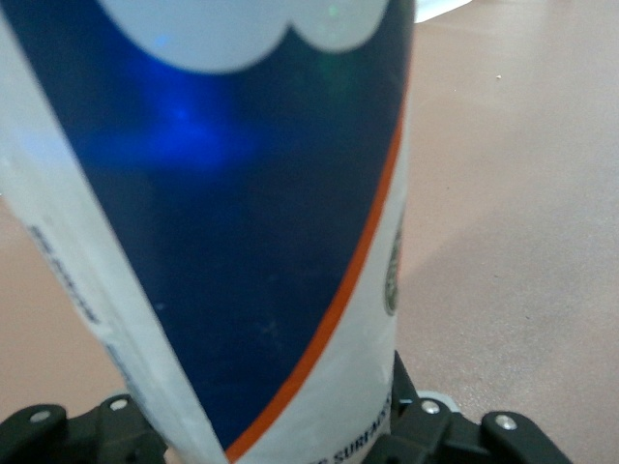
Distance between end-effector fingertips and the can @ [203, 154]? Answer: The fingertips are 5.2 in from the can @ [203, 154].
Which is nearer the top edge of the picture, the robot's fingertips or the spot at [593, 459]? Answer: The robot's fingertips are closer to the top edge than the spot at [593, 459].
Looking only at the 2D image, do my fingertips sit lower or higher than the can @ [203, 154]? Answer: The fingertips are lower in the 2D image.
